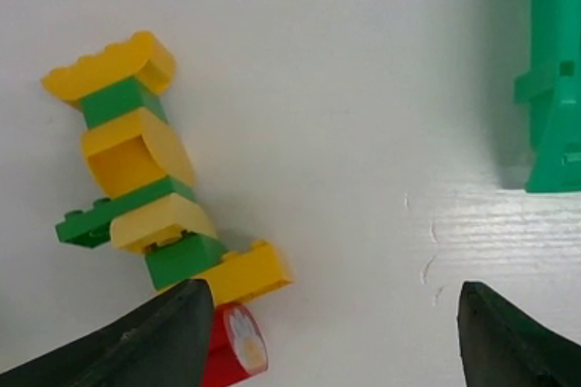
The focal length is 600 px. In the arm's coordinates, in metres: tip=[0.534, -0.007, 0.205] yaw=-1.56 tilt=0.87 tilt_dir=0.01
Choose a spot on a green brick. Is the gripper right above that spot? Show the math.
Green brick: at (116, 100)
Going straight down, the gripper lands at: (348, 249)
Error right in the picture ≈ -0.115 m
Error up in the picture ≈ 0.078 m
Picture right, in the arm's axes = (cos(yaw), sin(yaw)) = (cos(-1.56), sin(-1.56)) = (0.011, -1.000)
Picture up, in the arm's axes = (-sin(yaw), cos(yaw)) = (1.000, 0.011)
Move = error right · picture right + error up · picture up = -0.115 · (0.011, -1.000) + 0.078 · (1.000, 0.011) = (0.077, 0.116) m
Target = tip + move = (0.534, -0.007) + (0.077, 0.116) = (0.611, 0.109) m
Length of the move = √(0.077² + 0.116²) = 0.139 m
Lined up (within 0.02 m)? 0.139 ≥ 0.02, so no
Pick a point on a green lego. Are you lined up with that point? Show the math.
Green lego: at (188, 256)
Going straight down, the gripper lands at: (348, 249)
Error right in the picture ≈ -0.080 m
Error up in the picture ≈ 0.000 m
Picture right, in the arm's axes = (cos(yaw), sin(yaw)) = (cos(-1.56), sin(-1.56)) = (0.011, -1.000)
Picture up, in the arm's axes = (-sin(yaw), cos(yaw)) = (1.000, 0.011)
Move = error right · picture right + error up · picture up = -0.080 · (0.011, -1.000) + 0.000 · (1.000, 0.011) = (-0.001, 0.080) m
Target = tip + move = (0.534, -0.007) + (-0.001, 0.080) = (0.533, 0.073) m
Length of the move = √((-0.001)² + 0.080²) = 0.080 m
Lined up (within 0.02 m)? 0.080 ≥ 0.02, so no
